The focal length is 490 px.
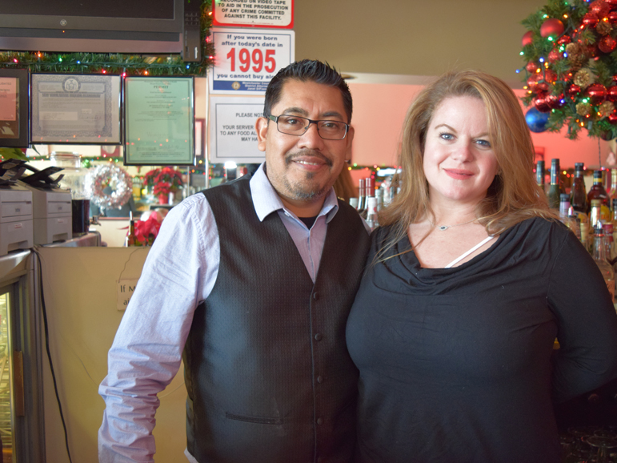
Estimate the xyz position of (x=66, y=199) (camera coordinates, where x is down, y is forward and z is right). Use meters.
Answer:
(-0.12, 1.92, -0.95)

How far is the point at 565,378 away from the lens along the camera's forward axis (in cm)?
117

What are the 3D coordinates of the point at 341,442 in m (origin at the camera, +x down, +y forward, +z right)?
(0.52, 1.19, 0.08)

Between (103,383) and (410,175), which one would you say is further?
(410,175)

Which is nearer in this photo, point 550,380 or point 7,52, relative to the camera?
point 550,380

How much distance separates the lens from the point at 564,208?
63.6 inches

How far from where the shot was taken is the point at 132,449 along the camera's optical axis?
1.09 metres

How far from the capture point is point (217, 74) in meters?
2.06

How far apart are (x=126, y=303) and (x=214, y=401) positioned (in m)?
0.83

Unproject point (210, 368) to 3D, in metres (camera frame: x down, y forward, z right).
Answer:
(0.33, 1.17, -0.23)

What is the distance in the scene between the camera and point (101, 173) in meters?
2.48

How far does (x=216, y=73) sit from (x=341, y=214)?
1027 mm

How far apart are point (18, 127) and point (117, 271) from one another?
73cm

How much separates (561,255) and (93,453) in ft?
5.88

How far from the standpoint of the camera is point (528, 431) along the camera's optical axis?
1.03 meters

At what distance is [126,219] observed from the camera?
16.4 ft

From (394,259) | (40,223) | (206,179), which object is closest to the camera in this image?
(394,259)

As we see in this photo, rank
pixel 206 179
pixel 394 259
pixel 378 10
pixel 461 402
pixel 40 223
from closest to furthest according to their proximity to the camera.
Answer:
1. pixel 461 402
2. pixel 394 259
3. pixel 40 223
4. pixel 206 179
5. pixel 378 10

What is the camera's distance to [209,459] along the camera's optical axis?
1.17m

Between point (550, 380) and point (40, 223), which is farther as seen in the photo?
point (40, 223)

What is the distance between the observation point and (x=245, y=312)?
3.68 ft

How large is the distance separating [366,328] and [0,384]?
1376mm

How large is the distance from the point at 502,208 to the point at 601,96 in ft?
5.30
